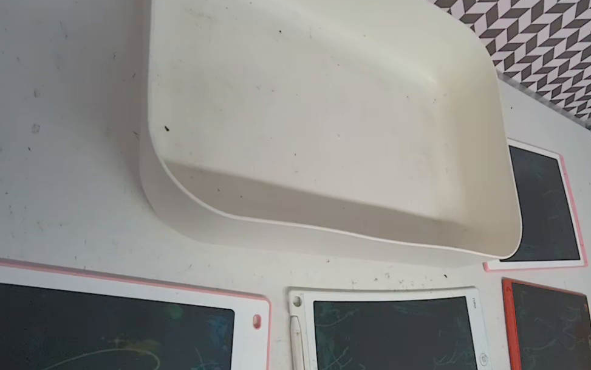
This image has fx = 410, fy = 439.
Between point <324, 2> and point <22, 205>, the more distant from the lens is point <324, 2>.
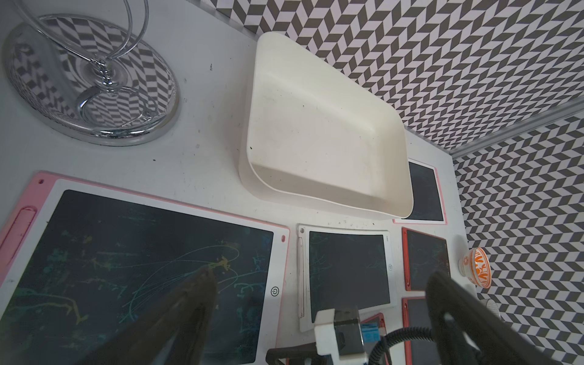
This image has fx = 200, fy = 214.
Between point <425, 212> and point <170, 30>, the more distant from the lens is point <425, 212>.
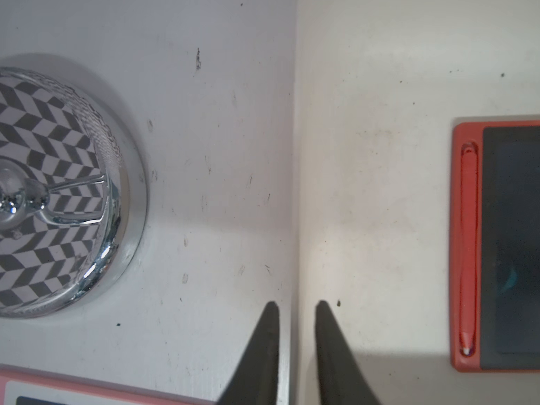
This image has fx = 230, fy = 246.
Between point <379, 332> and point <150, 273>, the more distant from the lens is point <150, 273>.
